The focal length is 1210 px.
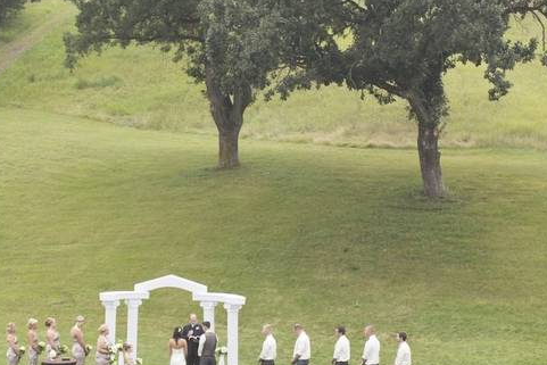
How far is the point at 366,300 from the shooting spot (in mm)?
35798

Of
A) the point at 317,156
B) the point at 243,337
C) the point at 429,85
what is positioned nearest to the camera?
the point at 243,337

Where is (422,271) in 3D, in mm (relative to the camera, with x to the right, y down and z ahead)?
(4559, 2729, 37338)

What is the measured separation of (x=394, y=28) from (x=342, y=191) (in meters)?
9.62

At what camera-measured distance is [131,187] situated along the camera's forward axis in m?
48.4

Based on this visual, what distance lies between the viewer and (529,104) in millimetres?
58746

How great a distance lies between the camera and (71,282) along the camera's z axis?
126ft

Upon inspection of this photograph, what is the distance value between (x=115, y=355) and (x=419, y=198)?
1732cm

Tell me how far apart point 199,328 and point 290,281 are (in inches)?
369

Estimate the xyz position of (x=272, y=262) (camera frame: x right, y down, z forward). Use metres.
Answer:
(-0.04, 2.56, 38.80)

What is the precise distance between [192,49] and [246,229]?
416 inches

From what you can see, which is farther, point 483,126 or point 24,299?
point 483,126

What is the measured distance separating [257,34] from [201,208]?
862 cm

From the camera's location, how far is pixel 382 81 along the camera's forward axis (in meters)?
39.8

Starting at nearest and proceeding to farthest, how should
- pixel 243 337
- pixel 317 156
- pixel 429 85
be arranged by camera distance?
1. pixel 243 337
2. pixel 429 85
3. pixel 317 156

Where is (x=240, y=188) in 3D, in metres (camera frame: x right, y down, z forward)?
(-1.27, 0.22, 46.46)

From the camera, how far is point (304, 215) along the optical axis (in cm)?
4255

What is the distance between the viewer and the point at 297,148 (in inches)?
2187

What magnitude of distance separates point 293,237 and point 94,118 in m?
26.6

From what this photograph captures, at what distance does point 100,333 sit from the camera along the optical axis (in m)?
27.3

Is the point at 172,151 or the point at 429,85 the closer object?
the point at 429,85

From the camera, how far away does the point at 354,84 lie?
39.5 metres

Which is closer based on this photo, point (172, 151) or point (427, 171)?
point (427, 171)
